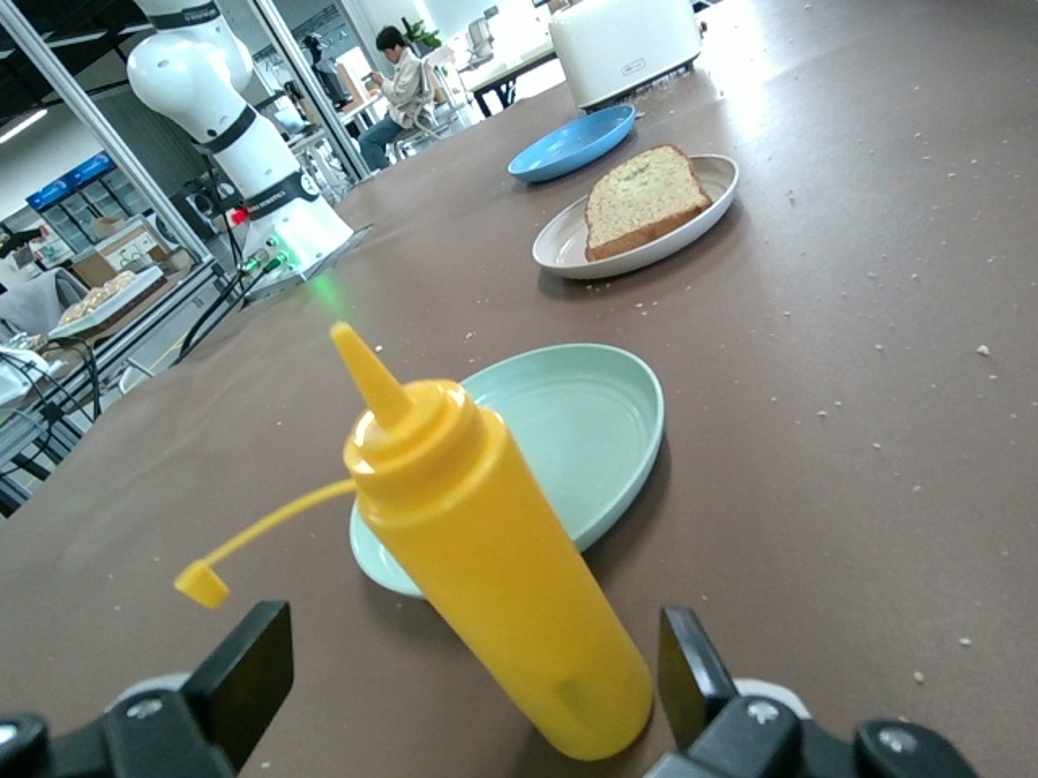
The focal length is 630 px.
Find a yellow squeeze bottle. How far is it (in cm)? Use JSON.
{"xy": [451, 498], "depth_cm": 15.8}
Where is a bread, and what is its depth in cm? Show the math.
Location: (654, 193)
Edge pixels: (587, 227), (695, 171)
Size in the image = √((695 - 587)² + (227 - 171)²) = 122 px
Physical size ≈ 10.8 cm
Distance = focal length · physical size / size in the image = 630 · 10.8 / 122 = 55.8 cm
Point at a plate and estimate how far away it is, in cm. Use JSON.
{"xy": [581, 404], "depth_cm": 39.4}
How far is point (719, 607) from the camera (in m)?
0.25
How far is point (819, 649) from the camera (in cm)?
22.4
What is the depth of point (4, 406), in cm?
143.1
